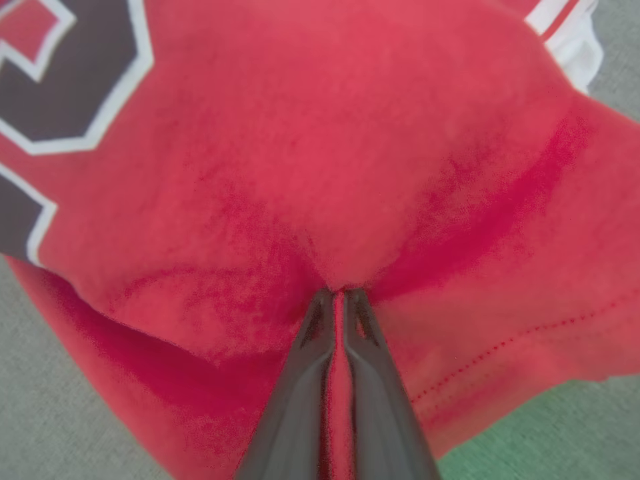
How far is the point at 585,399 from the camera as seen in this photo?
10.4 centimetres

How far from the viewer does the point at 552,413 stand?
0.10m

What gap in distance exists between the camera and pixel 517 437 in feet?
0.34

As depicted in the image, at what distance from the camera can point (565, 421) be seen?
10.4cm

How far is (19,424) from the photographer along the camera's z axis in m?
0.11

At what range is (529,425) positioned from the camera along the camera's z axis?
105 millimetres

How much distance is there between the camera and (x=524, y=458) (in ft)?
0.34
